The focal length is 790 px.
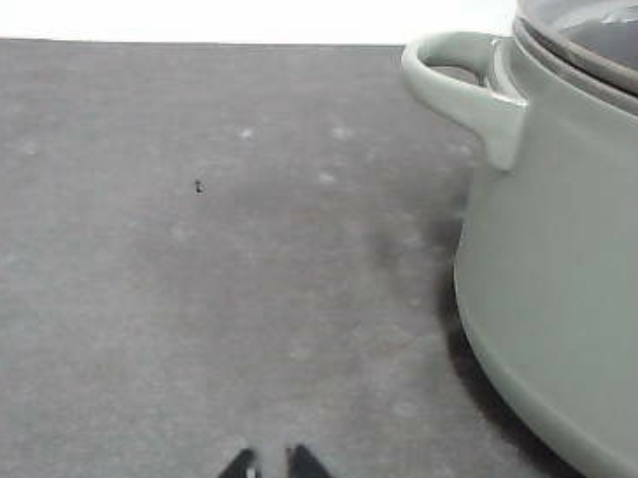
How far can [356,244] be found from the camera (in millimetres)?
420

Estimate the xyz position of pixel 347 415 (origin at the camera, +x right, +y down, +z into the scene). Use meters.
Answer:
(0.011, 0.069, 0.305)

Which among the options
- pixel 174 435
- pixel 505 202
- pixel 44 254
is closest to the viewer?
pixel 505 202

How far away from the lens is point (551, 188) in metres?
0.246

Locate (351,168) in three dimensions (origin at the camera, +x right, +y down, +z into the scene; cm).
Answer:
(2.0, -4.4, 50.4)

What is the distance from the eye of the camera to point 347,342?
34.6 centimetres

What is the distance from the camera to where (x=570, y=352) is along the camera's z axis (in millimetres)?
248

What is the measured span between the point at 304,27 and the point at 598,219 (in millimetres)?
541

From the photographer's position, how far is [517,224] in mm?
264

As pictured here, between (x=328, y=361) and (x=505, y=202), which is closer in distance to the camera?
(x=505, y=202)

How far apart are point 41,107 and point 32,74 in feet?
0.253

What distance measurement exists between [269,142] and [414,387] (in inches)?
10.04

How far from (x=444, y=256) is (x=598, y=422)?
176mm

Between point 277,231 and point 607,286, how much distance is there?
0.224 metres

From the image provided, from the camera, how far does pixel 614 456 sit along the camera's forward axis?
244 millimetres

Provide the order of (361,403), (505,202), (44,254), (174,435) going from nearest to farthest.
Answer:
(505,202), (174,435), (361,403), (44,254)

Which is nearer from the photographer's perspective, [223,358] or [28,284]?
[223,358]

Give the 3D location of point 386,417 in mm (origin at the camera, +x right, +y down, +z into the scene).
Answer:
(26, 69, 305)

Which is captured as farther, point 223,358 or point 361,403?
point 223,358

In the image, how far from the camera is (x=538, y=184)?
0.251m

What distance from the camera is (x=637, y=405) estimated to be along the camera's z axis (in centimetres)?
23.1

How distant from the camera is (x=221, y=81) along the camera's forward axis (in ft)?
2.091

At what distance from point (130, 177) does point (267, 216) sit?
94mm
